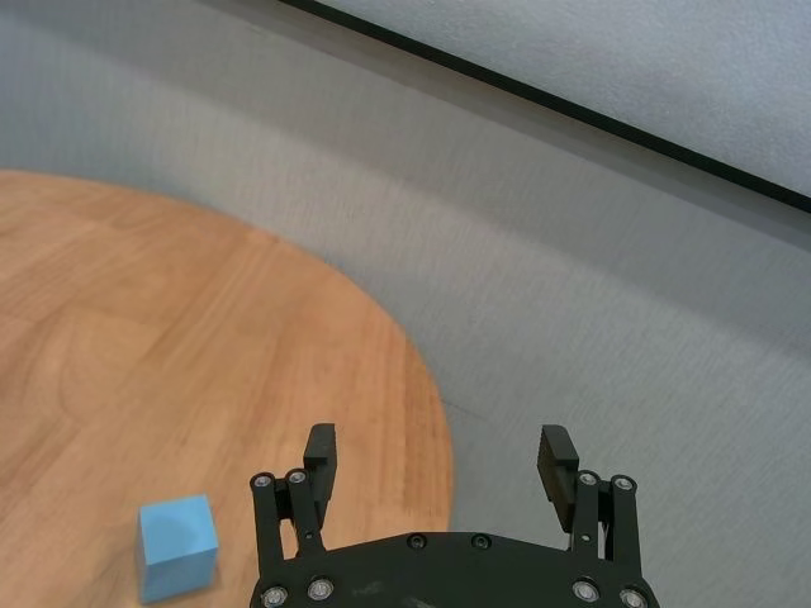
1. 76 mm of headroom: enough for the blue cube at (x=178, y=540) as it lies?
Yes
